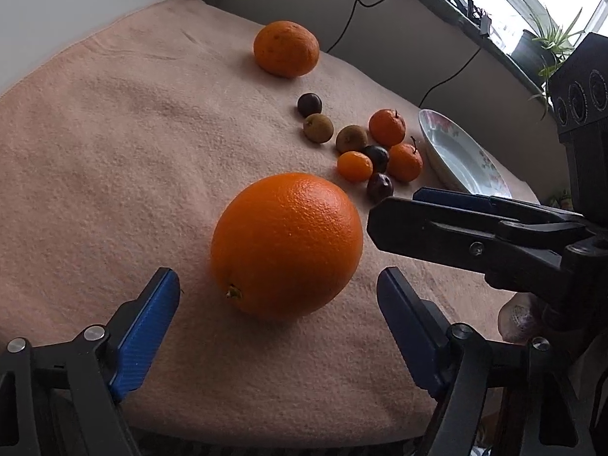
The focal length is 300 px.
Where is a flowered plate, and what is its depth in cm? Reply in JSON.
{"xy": [460, 162], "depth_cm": 36.8}
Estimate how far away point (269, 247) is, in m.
0.105
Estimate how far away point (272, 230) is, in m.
0.107
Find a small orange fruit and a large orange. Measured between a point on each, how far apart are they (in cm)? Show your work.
Small orange fruit: pixel (286, 49), depth ~ 28.1 cm
Large orange: pixel (289, 239), depth ~ 10.6 cm
Gap across the image ~ 16.1 cm
Depth gap = 28.1 - 10.6 = 17.5 cm
Total distance = sqrt(gap across the image**2 + depth gap**2) = sqrt(16.1**2 + 17.5**2) = 23.8 cm
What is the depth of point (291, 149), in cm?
23.1
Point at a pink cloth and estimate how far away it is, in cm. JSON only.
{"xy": [101, 172], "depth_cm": 14.7}
